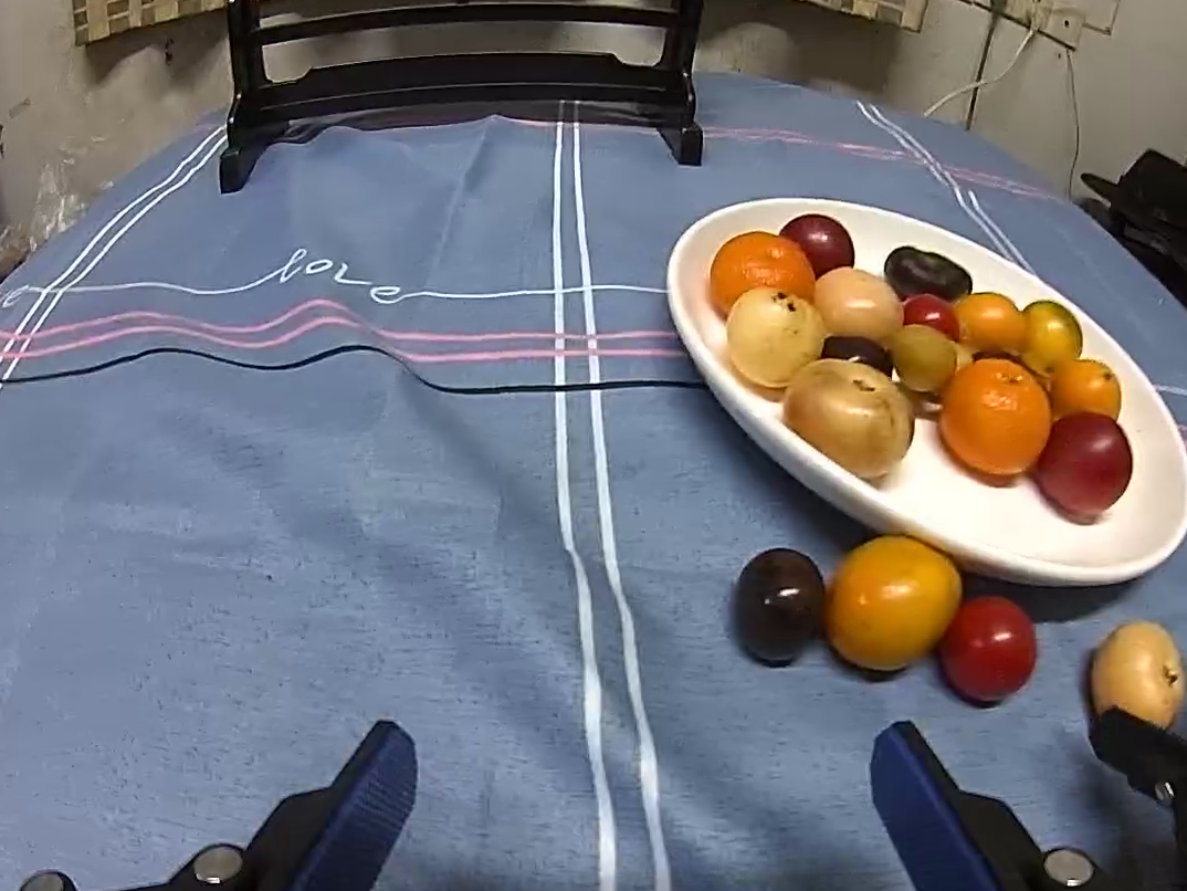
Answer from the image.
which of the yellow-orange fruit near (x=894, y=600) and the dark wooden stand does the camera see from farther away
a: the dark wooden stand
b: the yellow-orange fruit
a
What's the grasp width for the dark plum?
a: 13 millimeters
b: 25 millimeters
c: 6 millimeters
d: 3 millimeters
b
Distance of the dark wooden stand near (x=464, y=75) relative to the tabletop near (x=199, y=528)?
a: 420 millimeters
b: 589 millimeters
a
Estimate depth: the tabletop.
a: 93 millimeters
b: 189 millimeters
b
